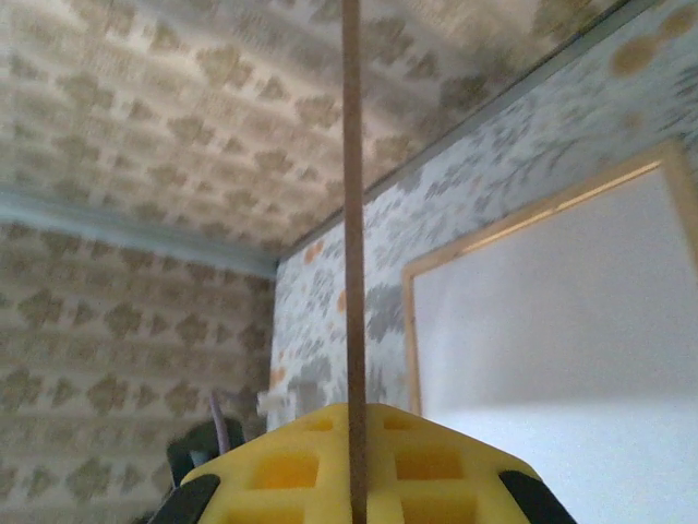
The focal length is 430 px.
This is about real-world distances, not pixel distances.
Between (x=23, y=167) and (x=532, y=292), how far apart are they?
0.804 meters

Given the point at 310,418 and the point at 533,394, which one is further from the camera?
the point at 533,394

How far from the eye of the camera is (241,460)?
6.8 centimetres

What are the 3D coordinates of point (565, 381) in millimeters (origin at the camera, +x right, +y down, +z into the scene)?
(194, 109, 385)

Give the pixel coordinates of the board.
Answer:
(350,217)

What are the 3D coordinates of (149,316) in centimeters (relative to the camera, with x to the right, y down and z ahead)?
(-41.3, 11.1, 86.5)

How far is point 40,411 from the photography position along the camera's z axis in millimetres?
715

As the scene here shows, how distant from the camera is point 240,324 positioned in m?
0.972

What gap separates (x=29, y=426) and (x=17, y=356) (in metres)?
0.119

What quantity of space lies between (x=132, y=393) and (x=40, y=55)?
1.908 ft

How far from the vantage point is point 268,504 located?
5.9 cm

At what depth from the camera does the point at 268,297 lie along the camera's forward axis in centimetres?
103.4

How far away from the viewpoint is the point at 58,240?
812mm

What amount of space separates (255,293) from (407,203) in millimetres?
519

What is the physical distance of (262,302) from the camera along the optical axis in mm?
1020

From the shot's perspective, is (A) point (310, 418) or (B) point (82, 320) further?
(B) point (82, 320)

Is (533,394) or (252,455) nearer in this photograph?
(252,455)

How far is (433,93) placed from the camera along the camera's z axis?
555 mm
